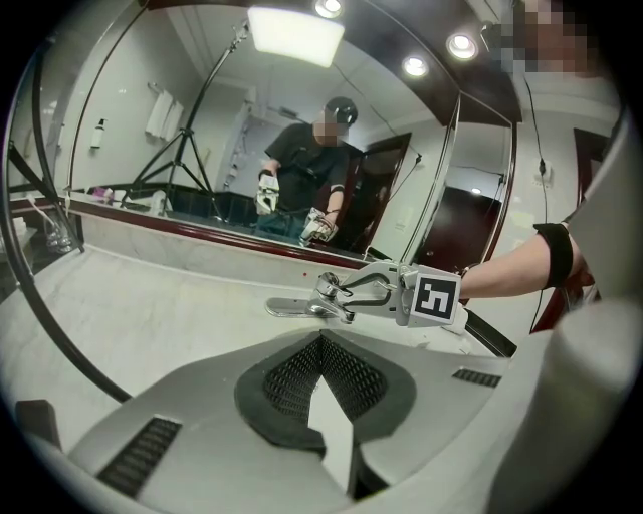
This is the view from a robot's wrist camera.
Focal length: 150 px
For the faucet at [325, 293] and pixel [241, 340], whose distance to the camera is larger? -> faucet at [325, 293]
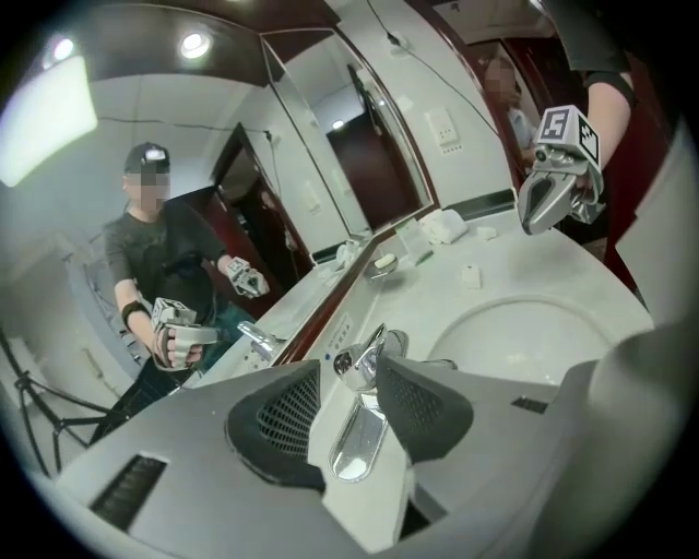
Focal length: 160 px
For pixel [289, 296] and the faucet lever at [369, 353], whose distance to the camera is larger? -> pixel [289, 296]
